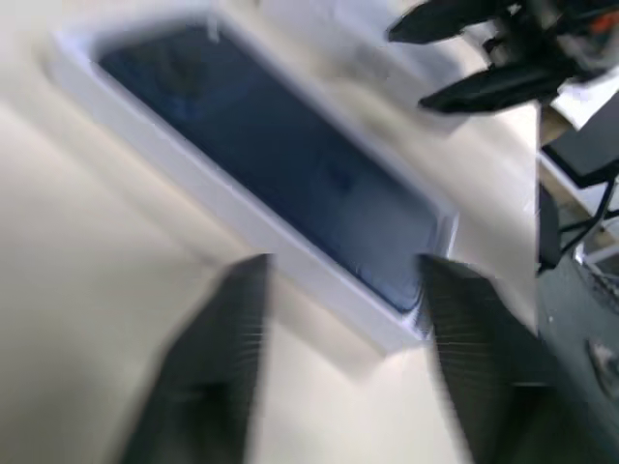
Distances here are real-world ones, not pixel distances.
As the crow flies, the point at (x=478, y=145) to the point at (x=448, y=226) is 17 centimeters.
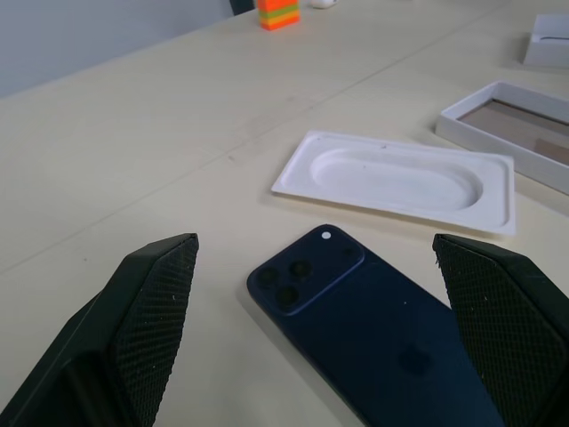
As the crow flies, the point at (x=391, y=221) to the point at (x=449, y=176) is 7 centimeters.
